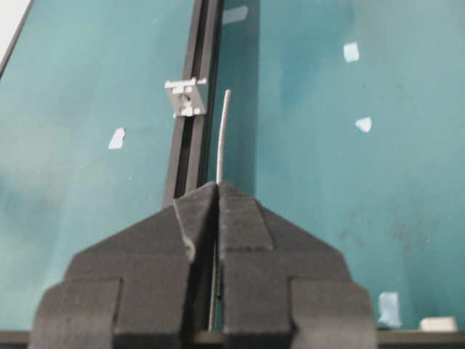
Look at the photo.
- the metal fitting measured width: 0.020 m.
